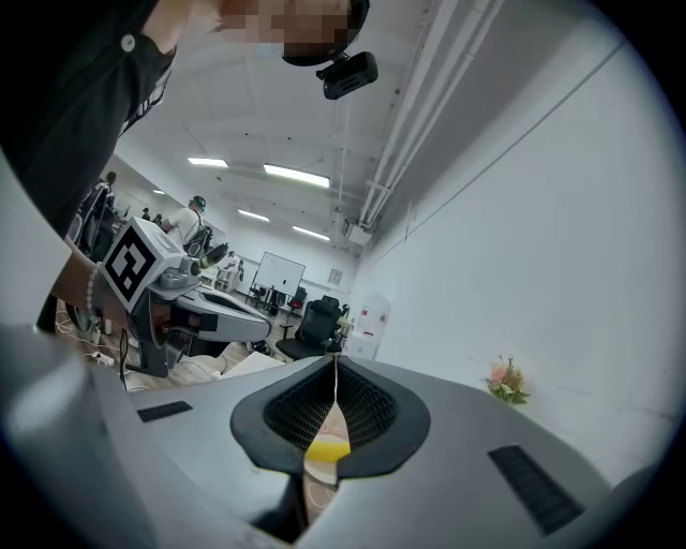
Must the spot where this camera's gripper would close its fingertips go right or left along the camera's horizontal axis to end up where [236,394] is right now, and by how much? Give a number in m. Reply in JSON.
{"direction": "left", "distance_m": 0.041}

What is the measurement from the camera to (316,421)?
0.254ft

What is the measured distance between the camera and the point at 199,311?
0.375ft

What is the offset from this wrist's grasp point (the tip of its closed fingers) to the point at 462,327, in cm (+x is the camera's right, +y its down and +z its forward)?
(61.9, 22.6, 57.4)

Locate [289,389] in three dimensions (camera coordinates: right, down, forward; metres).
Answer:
(-0.025, 0.057, 0.066)

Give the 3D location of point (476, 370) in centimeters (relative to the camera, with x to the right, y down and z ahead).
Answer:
(55.1, 40.1, 48.3)

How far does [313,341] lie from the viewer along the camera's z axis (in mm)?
2161

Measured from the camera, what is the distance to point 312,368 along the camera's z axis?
0.089 metres

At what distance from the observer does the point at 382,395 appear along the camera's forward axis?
0.065 m

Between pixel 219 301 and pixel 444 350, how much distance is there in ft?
3.259

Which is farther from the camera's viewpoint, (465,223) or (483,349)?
(465,223)

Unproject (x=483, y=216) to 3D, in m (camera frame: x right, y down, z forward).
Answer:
(0.832, -0.329, 0.732)

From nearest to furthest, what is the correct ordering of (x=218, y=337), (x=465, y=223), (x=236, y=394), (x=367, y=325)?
(x=236, y=394)
(x=218, y=337)
(x=465, y=223)
(x=367, y=325)

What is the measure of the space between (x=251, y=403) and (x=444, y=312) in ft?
3.531

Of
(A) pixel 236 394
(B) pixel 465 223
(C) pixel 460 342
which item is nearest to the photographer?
(A) pixel 236 394

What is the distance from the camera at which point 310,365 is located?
9.3cm

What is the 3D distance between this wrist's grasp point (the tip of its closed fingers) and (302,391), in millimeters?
38

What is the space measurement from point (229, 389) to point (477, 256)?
1.052 metres

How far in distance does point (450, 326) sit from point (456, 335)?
0.243ft

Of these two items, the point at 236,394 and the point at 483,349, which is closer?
the point at 236,394

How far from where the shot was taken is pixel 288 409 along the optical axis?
0.206ft

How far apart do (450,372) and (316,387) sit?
0.875m

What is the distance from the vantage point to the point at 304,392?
7.4 cm

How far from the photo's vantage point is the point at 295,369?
85 millimetres

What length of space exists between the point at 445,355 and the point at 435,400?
0.923 metres

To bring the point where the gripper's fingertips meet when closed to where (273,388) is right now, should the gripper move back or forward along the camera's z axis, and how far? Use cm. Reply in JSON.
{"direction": "back", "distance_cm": 4.2}

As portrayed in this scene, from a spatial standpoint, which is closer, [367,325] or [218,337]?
[218,337]
